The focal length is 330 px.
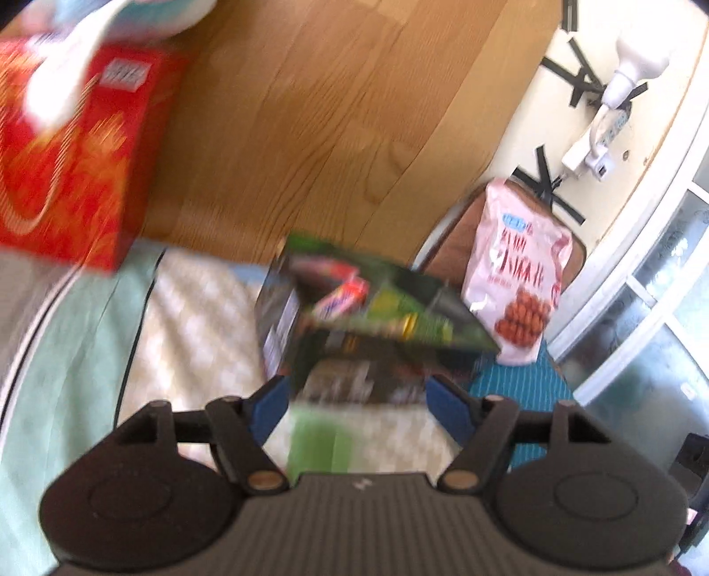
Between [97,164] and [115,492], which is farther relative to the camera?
[97,164]

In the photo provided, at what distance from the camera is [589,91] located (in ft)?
1.063

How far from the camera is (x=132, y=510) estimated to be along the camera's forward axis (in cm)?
4.2

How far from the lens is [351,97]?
0.284 meters

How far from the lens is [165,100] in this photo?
0.666 feet

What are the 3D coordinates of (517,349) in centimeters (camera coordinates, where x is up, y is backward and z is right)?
(-6.2, -42.9, 21.9)

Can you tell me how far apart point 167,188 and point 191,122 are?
7.8cm

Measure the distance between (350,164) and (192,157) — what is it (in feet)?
0.562

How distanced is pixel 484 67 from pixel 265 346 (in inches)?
14.46

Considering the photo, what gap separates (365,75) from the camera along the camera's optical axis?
10.64 inches

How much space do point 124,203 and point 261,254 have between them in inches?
7.38

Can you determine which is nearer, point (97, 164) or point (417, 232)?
point (97, 164)

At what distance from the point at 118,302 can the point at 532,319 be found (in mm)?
478

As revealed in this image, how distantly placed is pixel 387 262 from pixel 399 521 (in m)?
0.297

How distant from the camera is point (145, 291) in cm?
23.7

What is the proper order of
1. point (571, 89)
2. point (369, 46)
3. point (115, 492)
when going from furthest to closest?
point (571, 89), point (369, 46), point (115, 492)

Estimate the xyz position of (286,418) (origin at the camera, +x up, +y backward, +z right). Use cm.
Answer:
(-8.1, -22.4, -5.5)

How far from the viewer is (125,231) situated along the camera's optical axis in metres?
0.234

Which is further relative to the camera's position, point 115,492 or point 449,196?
point 449,196

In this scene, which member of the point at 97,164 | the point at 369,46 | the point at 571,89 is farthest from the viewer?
the point at 571,89

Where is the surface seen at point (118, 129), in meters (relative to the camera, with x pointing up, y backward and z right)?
(0.126, -0.163, -0.175)

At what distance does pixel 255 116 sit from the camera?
278 millimetres

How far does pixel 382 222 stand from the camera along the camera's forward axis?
16.23 inches
